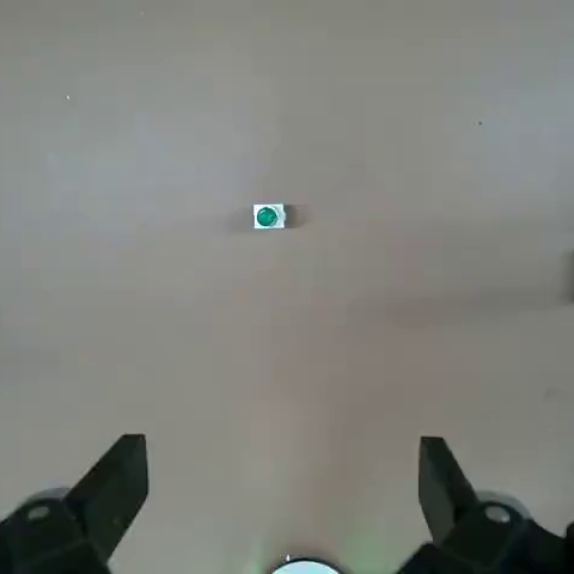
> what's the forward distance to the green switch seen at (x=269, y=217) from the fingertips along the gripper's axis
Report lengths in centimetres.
Looks like 42.7 centimetres.
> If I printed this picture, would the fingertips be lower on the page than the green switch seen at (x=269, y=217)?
Yes.
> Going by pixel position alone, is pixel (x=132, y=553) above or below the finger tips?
In the shot, pixel (x=132, y=553) is below the finger tips.
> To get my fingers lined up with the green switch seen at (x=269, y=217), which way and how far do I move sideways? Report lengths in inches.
Roughly 1.9 inches left for the green switch seen at (x=269, y=217).
